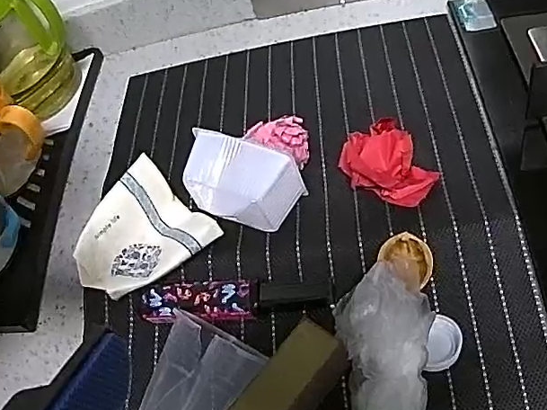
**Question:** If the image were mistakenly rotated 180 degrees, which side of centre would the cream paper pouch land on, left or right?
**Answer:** Right

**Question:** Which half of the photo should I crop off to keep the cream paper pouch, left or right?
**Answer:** Right

